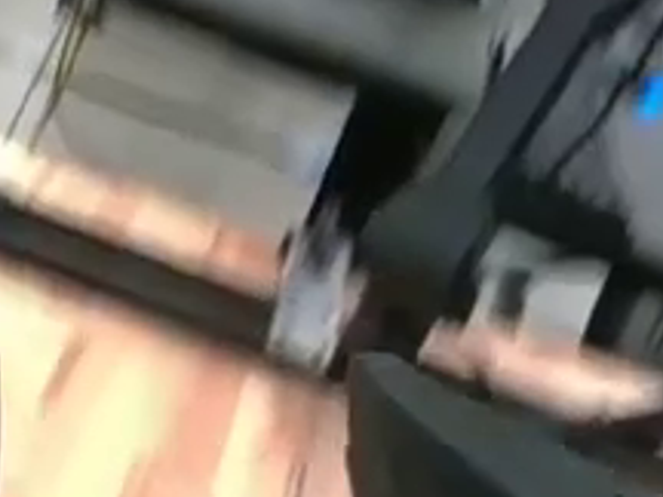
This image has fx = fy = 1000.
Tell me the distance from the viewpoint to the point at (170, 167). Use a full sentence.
From the viewpoint of this photo, the point at (170, 167) is 2.762 m away.
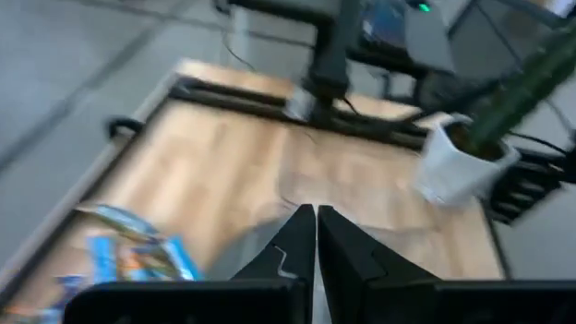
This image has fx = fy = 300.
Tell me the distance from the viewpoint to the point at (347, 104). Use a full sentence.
From the viewpoint of this photo, the point at (347, 104) is 0.786 m away.
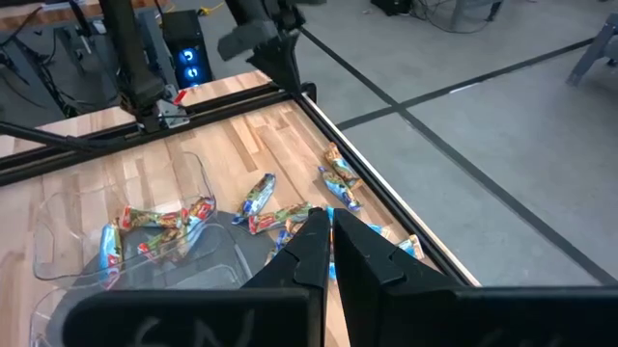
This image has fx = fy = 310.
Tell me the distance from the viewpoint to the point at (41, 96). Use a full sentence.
From the viewpoint of this photo, the point at (41, 96) is 1.490 m away.
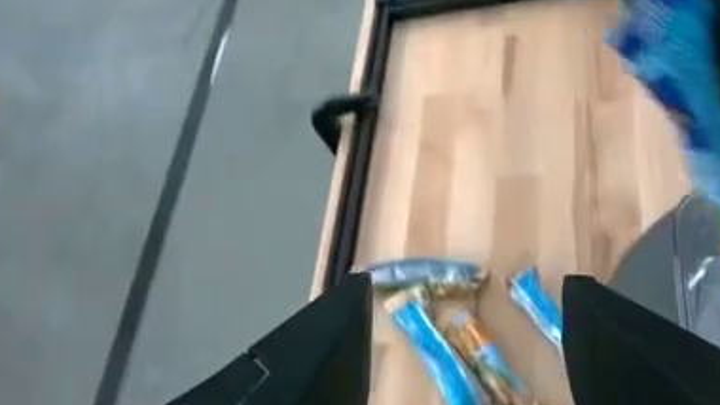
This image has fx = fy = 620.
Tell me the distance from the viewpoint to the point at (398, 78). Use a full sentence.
From the viewpoint of this photo, the point at (398, 78) is 0.702 m away.
